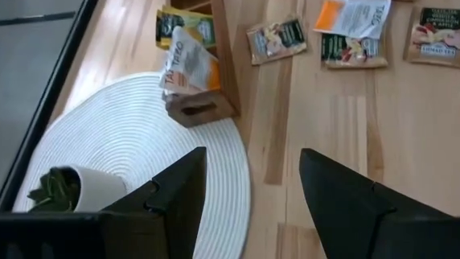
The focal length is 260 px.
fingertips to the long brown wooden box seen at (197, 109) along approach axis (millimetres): 207
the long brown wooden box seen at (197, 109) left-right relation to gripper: left
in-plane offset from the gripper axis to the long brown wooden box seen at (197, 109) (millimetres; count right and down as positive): -56, 46
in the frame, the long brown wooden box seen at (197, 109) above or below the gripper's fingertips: above
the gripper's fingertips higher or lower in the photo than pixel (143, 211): higher
